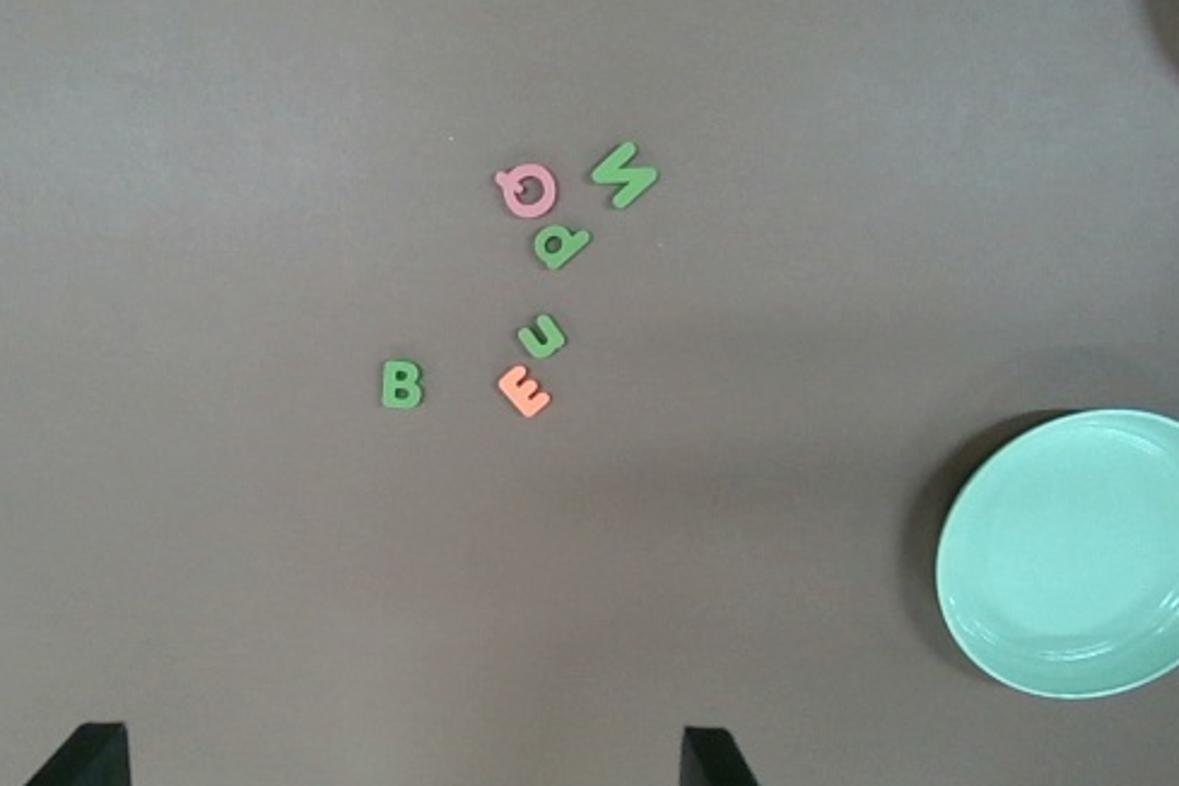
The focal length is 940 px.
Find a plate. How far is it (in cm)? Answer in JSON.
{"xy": [1086, 538], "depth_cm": 62.1}
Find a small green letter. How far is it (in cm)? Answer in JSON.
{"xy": [399, 374], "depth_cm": 61.4}
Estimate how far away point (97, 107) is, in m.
0.586
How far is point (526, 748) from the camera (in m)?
0.673
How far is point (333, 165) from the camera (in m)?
0.590
